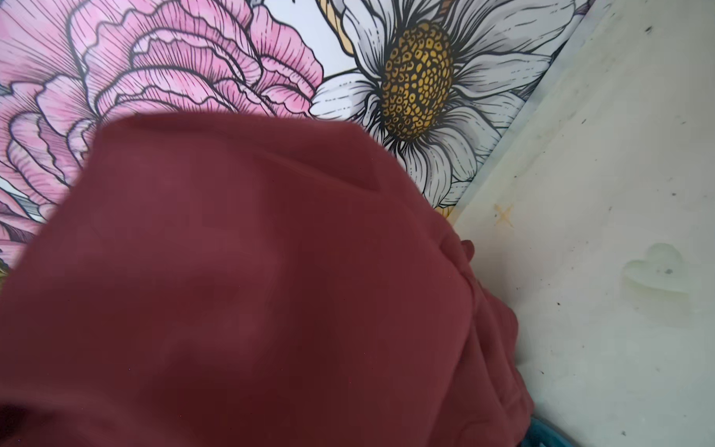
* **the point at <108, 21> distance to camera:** 0.185 m
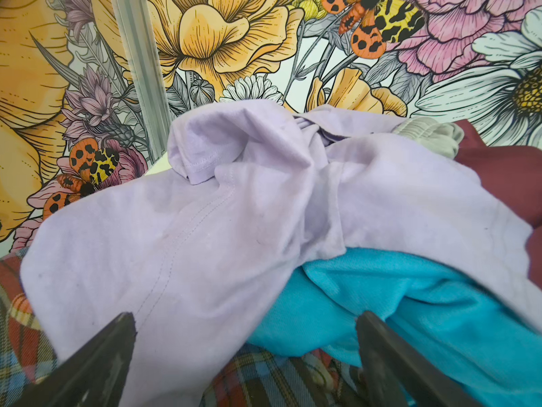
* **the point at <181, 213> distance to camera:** 0.157 m
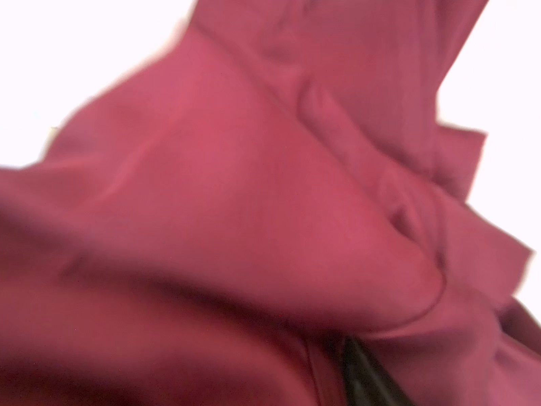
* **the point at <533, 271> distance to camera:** 0.130 m
